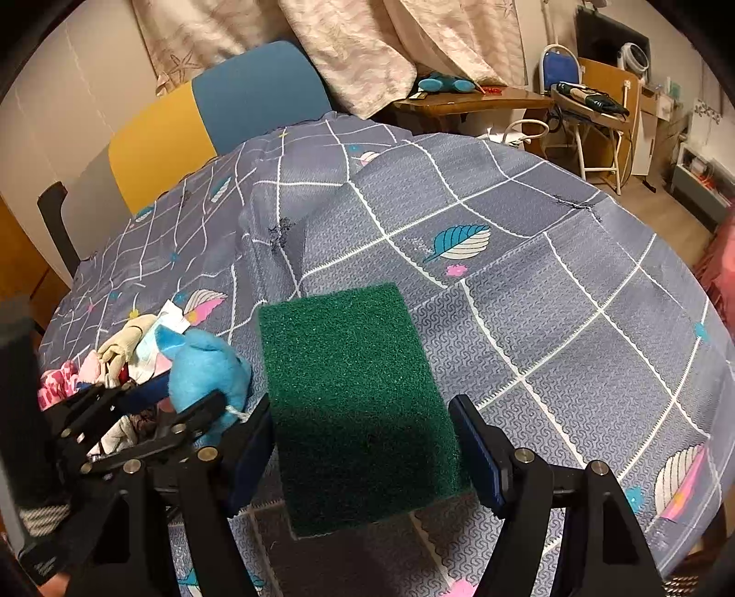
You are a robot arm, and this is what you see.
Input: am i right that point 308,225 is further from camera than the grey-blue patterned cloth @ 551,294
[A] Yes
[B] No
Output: [A] Yes
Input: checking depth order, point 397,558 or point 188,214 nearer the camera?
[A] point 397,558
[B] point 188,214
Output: [A] point 397,558
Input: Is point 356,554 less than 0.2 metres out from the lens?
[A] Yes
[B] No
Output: [A] Yes
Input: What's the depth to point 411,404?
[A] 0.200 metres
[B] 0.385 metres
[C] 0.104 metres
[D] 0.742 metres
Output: [C] 0.104 metres
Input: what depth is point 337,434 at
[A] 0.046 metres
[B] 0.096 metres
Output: [B] 0.096 metres
